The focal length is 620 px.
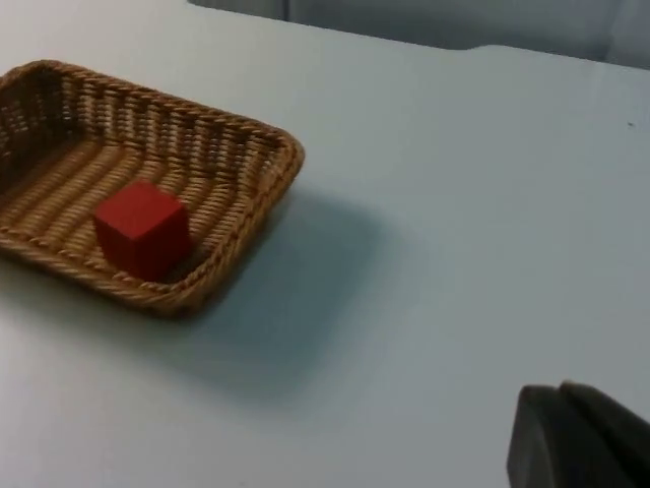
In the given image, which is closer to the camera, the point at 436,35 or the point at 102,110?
the point at 102,110

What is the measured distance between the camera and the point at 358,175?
1.895 feet

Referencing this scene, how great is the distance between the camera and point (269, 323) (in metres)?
0.462

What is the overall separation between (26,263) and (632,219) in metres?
0.506

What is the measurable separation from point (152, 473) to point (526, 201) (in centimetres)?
38.0

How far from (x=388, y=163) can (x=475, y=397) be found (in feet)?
0.834

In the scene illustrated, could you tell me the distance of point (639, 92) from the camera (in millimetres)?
677

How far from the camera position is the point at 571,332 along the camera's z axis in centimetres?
45.7

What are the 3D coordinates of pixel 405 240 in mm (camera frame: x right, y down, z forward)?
(69, -18, 521)

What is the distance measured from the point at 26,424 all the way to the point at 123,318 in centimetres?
9.6

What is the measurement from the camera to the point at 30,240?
1.507ft

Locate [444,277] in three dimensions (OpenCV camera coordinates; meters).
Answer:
(0.096, 0.012, 0.493)

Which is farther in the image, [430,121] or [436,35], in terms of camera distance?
[436,35]

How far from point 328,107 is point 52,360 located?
371 millimetres

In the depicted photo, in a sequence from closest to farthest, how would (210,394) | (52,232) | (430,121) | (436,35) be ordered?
(210,394), (52,232), (430,121), (436,35)

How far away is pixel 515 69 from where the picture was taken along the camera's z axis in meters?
0.707

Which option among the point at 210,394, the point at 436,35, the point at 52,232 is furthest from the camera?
the point at 436,35

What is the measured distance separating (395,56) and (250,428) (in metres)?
0.490

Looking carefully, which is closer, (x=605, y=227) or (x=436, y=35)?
(x=605, y=227)

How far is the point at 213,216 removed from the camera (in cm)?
53.1

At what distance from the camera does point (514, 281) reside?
0.491 m

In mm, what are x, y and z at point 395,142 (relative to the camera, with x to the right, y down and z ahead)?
(71, -118, 612)

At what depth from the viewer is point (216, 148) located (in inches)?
21.69
